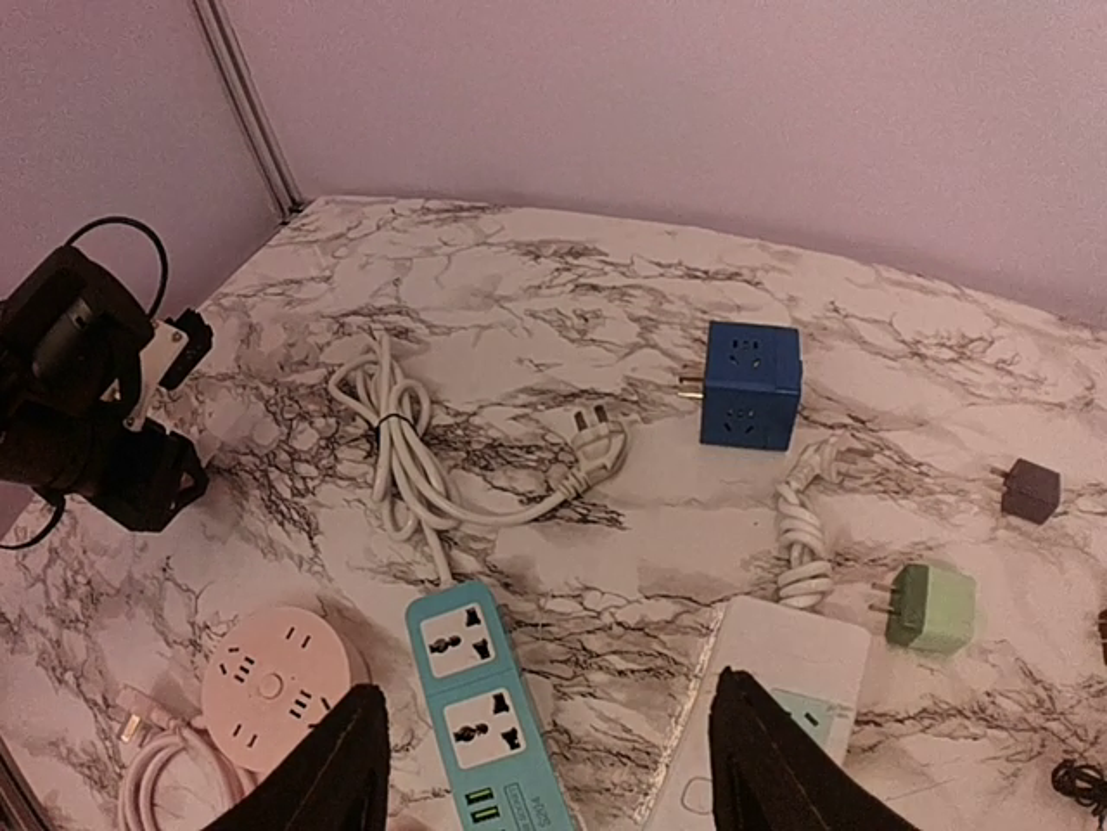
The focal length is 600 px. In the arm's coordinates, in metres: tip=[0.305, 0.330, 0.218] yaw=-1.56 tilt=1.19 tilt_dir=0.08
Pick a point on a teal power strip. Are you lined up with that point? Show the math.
Teal power strip: pixel (505, 786)
Spot straight below the gripper: (617, 802)
Offset right in the image ≈ -0.049 m
Offset up in the image ≈ 0.007 m
Image right, in the arm's axes = (cos(yaw), sin(yaw)) = (cos(-1.56), sin(-1.56)) = (0.011, -1.000)
Image up, in the arm's axes = (-sin(yaw), cos(yaw)) = (1.000, 0.011)
Move = offset right · image right + offset up · image up = -0.049 · (0.011, -1.000) + 0.007 · (1.000, 0.011) = (0.006, 0.049) m
Goal = tip + move = (0.305, 0.330) + (0.006, 0.049) = (0.311, 0.379) m
Distance to move = √(0.006² + 0.049²) = 0.049 m
Lined up (within 0.02 m)? 0.049 ≥ 0.02, so no
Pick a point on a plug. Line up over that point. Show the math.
Plug: pixel (931, 610)
Spot straight below the gripper: (617, 802)
Offset right in the image ≈ 0.173 m
Offset up in the image ≈ 0.066 m
Image right, in the arm's axes = (cos(yaw), sin(yaw)) = (cos(-1.56), sin(-1.56)) = (0.011, -1.000)
Image up, in the arm's axes = (-sin(yaw), cos(yaw)) = (1.000, 0.011)
Move = offset right · image right + offset up · image up = 0.173 · (0.011, -1.000) + 0.066 · (1.000, 0.011) = (0.068, -0.172) m
Goal = tip + move = (0.305, 0.330) + (0.068, -0.172) = (0.373, 0.158) m
Distance to move = √(0.068² + (-0.172)²) = 0.185 m
Lined up before the move (within 0.02 m)? 0.185 ≥ 0.02, so no
